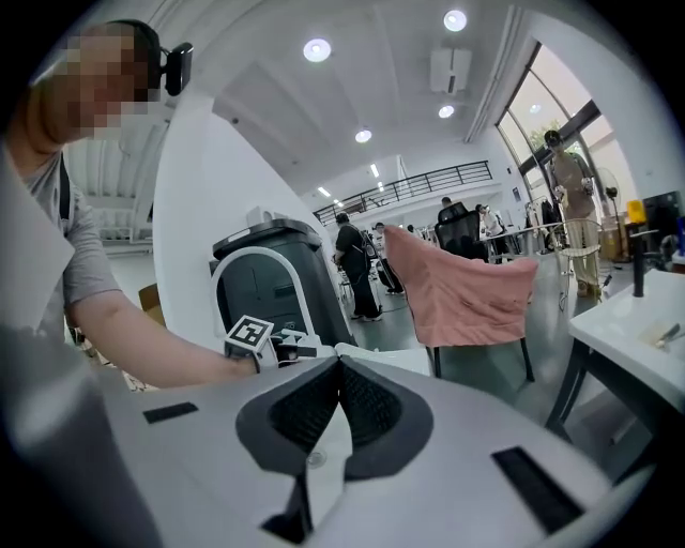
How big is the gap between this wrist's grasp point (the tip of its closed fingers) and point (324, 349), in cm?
17.8

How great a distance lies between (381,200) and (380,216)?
66.9 cm

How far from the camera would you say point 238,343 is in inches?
8.43

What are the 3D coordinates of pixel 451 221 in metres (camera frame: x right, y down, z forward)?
(1.131, -0.581, 1.466)

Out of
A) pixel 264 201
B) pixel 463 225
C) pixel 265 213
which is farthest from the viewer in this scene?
pixel 264 201

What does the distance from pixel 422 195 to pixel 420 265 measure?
5403 millimetres

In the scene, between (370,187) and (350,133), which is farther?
(370,187)

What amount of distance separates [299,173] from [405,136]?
4.100 meters

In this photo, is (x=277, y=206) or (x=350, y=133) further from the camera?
(x=350, y=133)

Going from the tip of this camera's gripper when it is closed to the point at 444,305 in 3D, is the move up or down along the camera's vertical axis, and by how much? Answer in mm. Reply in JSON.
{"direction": "down", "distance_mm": 69}

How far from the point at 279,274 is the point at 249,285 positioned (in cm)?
16.9

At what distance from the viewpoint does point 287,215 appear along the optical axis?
2.900m

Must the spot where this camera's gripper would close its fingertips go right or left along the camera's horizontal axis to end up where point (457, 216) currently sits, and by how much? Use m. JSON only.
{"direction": "right", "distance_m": 1.173}

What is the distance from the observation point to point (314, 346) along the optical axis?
0.864ft

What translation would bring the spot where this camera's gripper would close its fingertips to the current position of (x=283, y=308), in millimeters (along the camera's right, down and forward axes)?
(-260, 92, 582)

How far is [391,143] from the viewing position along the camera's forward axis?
4.704m

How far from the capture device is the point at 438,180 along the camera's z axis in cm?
462.8

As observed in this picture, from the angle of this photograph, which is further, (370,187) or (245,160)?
(370,187)

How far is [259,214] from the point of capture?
6.335 ft

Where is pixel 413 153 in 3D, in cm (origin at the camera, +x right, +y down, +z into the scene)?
(262.0, -457.0, 489.1)

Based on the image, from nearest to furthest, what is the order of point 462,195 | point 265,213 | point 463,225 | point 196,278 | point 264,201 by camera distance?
point 196,278 → point 463,225 → point 265,213 → point 264,201 → point 462,195

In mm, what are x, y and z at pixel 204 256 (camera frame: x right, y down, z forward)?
(-694, -101, 665)

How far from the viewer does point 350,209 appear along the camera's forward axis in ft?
20.243

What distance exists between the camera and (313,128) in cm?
409.4

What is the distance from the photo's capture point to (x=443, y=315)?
0.610m

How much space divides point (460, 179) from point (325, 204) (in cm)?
532.1

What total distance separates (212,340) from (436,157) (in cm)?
730.2
